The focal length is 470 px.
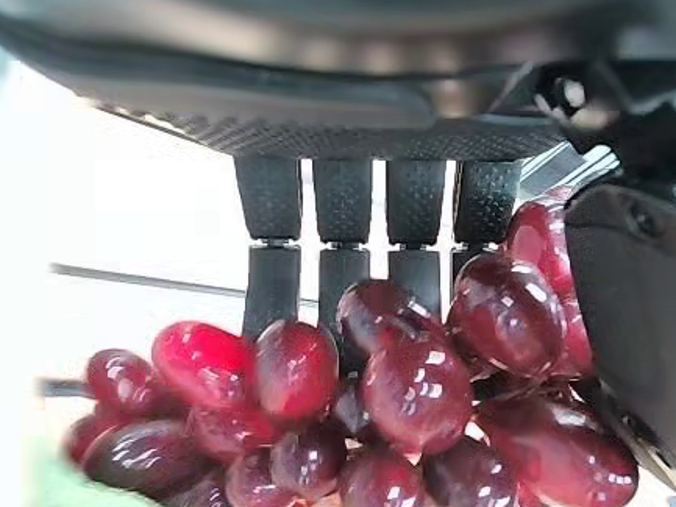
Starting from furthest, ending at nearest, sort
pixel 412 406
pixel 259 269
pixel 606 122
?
pixel 259 269
pixel 412 406
pixel 606 122

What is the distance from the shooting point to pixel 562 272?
10.6 cm

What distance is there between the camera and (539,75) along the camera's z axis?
5.7cm

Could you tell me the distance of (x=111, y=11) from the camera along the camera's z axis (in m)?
0.051

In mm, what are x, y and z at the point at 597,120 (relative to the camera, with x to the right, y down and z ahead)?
(32, -16, 58)

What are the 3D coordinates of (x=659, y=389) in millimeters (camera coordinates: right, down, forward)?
(53, 22, 73)

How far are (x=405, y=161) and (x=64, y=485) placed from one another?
0.112m

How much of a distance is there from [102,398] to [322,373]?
2.51 inches

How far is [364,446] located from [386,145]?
0.187ft

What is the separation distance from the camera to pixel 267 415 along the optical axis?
91mm

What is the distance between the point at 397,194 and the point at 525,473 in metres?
0.071

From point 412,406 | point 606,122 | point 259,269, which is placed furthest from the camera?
point 259,269

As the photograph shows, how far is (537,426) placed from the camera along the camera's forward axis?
9.2 centimetres

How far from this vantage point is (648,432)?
3.13 inches

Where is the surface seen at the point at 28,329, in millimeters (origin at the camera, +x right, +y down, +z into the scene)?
(-95, 24, 152)

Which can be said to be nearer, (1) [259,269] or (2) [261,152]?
(2) [261,152]

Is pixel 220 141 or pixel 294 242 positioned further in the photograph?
pixel 294 242

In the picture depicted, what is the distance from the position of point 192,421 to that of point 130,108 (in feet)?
0.208

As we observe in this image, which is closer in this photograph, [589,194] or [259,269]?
[589,194]

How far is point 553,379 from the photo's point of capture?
0.095m

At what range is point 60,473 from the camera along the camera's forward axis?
11.7cm

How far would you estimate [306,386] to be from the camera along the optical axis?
86 millimetres

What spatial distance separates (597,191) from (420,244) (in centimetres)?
6.7
